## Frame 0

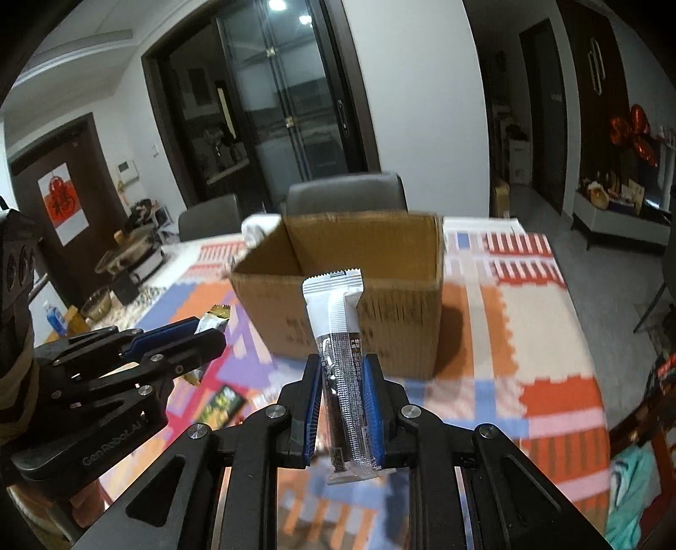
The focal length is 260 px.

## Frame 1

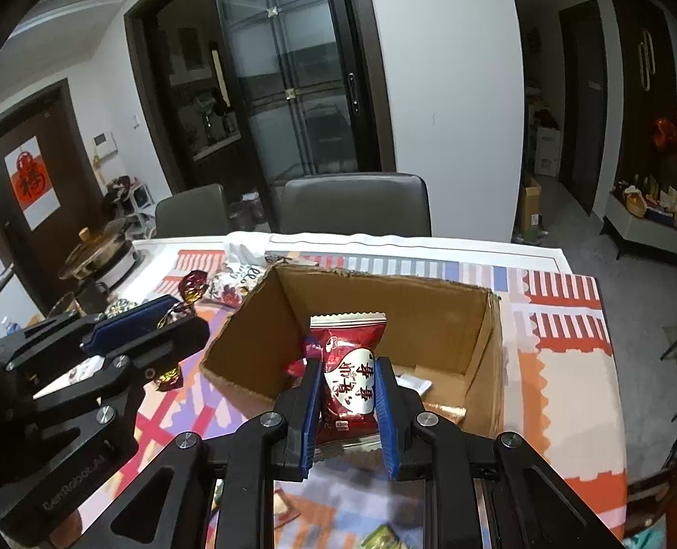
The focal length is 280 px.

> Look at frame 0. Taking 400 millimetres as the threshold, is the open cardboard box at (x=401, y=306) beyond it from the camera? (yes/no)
no
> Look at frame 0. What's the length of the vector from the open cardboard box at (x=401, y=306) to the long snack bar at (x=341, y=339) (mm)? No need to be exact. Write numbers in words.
one hundred eighteen millimetres
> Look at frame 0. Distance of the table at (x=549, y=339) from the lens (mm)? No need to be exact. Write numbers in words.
two hundred seventy-nine millimetres
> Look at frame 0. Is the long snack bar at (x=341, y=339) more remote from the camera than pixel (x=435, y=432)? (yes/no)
yes
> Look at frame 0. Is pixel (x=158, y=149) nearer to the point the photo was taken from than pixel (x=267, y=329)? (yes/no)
no
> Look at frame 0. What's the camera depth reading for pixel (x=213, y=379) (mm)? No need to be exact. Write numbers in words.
three hundred fifty-nine millimetres
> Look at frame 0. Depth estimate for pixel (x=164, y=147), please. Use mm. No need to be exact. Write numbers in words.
one thousand four hundred fifty-seven millimetres
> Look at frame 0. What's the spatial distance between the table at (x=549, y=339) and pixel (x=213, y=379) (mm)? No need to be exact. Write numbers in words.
five hundred ten millimetres
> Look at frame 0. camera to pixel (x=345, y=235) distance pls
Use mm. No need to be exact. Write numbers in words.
three hundred sixty-four millimetres
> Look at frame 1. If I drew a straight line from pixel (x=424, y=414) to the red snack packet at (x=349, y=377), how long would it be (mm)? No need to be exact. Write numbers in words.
thirty-eight millimetres
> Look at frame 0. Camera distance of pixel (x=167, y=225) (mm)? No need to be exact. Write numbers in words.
one thousand eight hundred seventy-one millimetres
